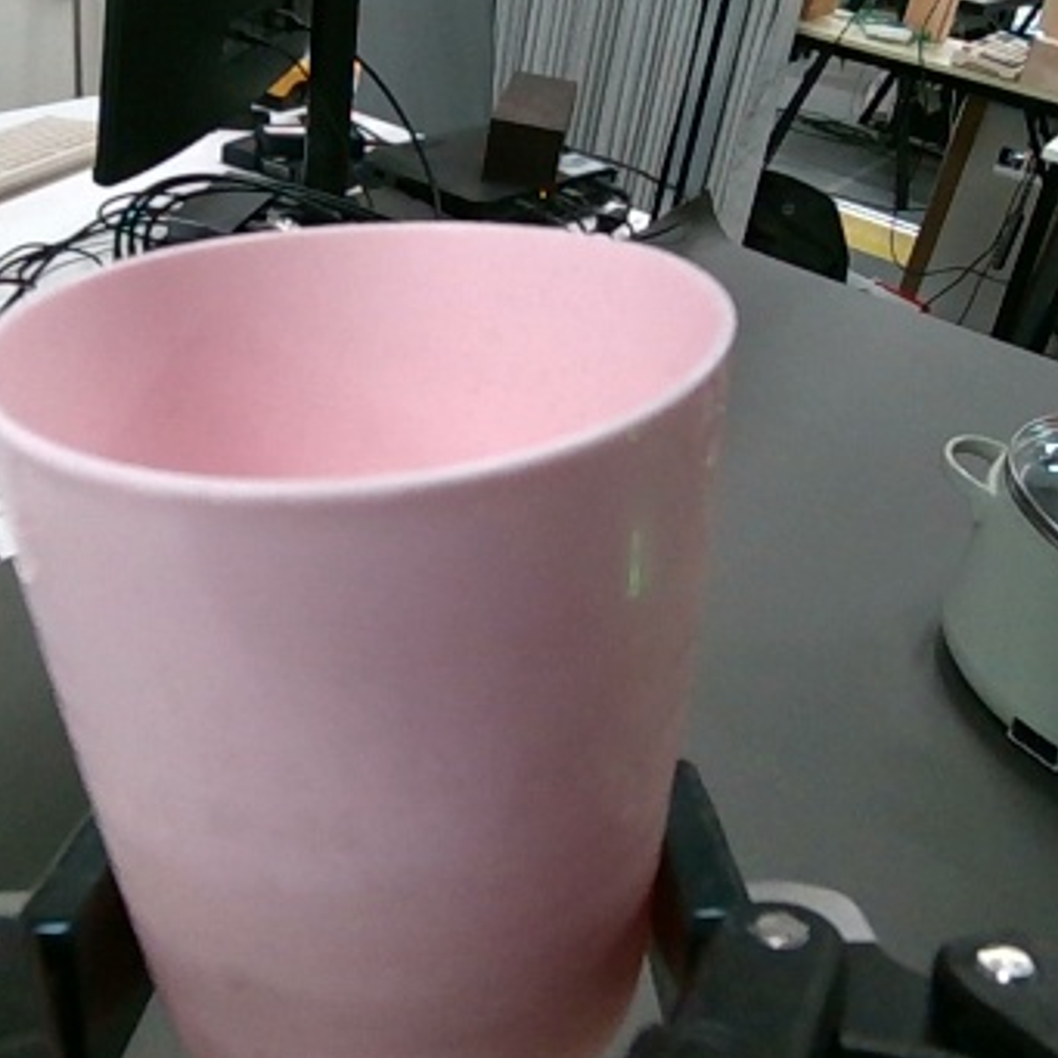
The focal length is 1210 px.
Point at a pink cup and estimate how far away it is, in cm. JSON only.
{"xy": [358, 485], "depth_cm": 8.0}
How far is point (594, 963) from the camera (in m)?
0.119
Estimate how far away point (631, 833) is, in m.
0.114
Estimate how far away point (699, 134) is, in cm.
136.9
